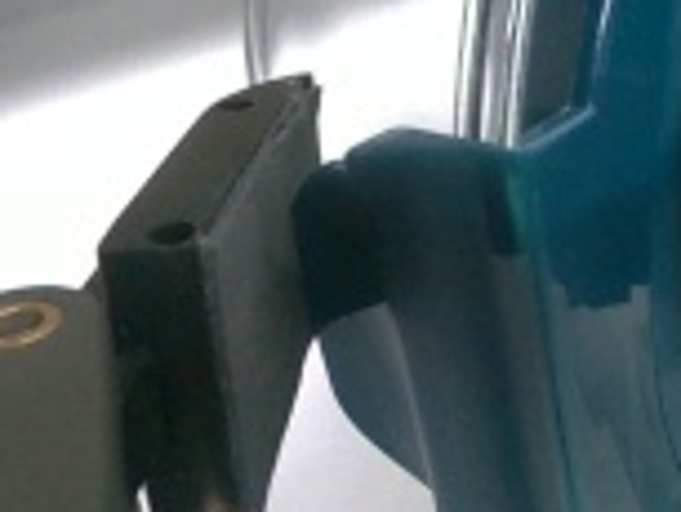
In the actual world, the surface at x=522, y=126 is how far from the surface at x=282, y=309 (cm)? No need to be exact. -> about 3 centimeters
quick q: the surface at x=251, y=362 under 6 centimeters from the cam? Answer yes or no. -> no
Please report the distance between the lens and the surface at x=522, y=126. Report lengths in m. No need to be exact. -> about 0.09 meters
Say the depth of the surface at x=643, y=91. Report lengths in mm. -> about 87 millimeters
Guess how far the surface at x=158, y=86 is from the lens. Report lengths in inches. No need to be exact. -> about 9 inches
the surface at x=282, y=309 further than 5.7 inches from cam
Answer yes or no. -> no
